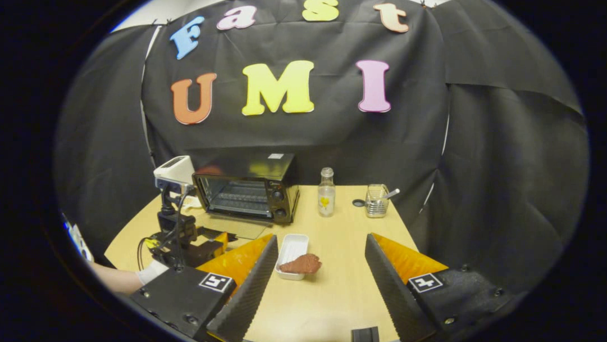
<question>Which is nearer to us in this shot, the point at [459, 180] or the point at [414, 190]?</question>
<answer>The point at [459, 180]</answer>
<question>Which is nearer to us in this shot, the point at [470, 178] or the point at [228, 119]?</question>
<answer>The point at [470, 178]</answer>
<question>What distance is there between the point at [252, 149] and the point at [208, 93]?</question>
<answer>Approx. 42.8 centimetres</answer>
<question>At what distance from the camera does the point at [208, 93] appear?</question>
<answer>Approx. 76.4 centimetres</answer>
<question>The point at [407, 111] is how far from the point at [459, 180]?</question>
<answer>Approx. 48.0 centimetres</answer>
